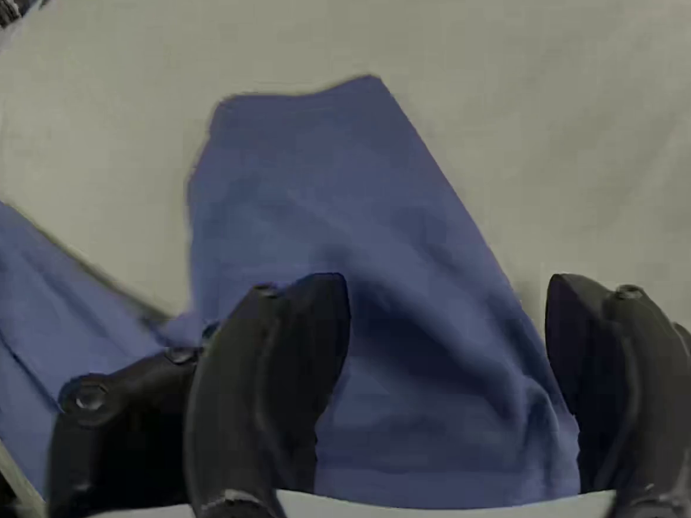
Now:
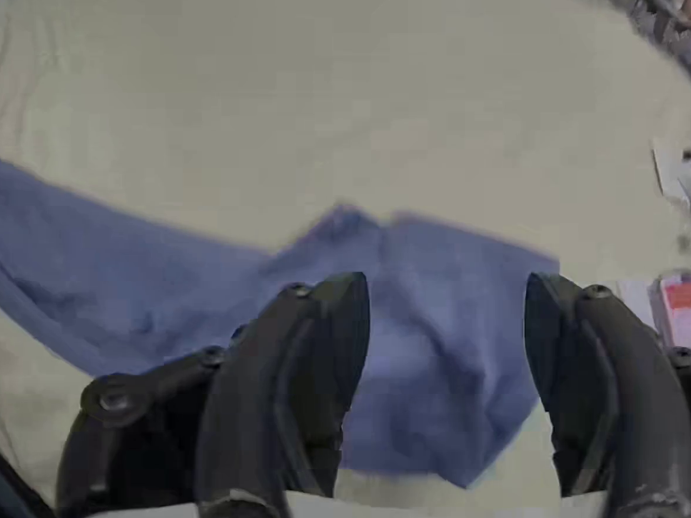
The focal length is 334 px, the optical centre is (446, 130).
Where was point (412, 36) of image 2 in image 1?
[447, 39]
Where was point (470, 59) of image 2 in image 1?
[574, 87]
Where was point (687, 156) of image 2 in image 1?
out of view
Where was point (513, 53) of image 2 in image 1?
[644, 49]
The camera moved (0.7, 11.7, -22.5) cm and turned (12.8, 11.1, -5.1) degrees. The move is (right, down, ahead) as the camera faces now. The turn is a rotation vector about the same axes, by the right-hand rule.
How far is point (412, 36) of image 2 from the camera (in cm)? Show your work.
Match in image 1: (447, 39)
Lens distortion: small
With the camera's turn undone = (447, 39) rotated by (-12.8, -11.1, 5.1) degrees = (387, 113)
Disparity in y = 113 - 36 = 77 px
Pixels from centre = 113 - 130 = -17 px
Depth = (focal length * move down - pixels from centre * move ahead) / disparity = (334 * 11.7 - (-17) * (-22.5)) / 77 = (3907.8 - 382.5) / 77 = 3525.3 / 77 = 45.8 cm
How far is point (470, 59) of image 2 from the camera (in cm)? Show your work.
Match in image 1: (574, 87)
Lens distortion: too large to triangulate
Depth by eye: about 43.0 cm
